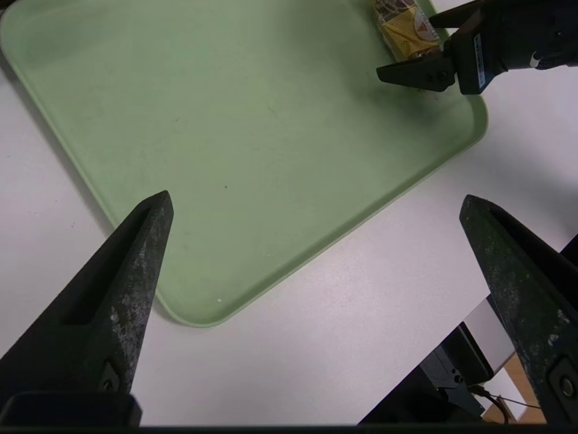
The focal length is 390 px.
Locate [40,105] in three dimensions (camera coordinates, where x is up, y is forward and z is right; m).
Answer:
(0.078, 0.267, -0.173)

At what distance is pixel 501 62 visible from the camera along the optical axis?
12.47 inches

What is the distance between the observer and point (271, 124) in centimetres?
33.7

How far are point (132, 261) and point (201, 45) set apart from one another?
11.16 inches

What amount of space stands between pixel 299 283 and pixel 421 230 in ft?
0.451

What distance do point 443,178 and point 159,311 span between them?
299 millimetres

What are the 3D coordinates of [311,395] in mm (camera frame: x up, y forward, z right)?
(-146, 316, 18)

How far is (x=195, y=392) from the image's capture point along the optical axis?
285mm

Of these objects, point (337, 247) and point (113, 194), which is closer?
point (113, 194)

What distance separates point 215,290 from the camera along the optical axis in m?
0.300

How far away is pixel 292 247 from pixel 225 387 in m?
0.121

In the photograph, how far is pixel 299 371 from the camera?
0.316m

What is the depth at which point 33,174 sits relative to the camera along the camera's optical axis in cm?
26.7

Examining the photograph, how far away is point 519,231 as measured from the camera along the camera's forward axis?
101 mm

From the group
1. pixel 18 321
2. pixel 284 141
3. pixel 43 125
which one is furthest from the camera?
pixel 284 141

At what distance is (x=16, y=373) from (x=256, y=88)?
0.306 metres

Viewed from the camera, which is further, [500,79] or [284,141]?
[500,79]

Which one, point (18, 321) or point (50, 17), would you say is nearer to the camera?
point (18, 321)

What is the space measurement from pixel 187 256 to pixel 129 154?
0.089 m

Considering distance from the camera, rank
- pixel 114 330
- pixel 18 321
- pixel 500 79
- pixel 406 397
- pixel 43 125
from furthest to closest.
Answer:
pixel 500 79 > pixel 406 397 > pixel 43 125 > pixel 18 321 > pixel 114 330

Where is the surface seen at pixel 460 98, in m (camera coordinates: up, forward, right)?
(0.128, 0.422, 0.186)

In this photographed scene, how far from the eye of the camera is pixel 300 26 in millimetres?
361

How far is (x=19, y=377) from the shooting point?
0.063m
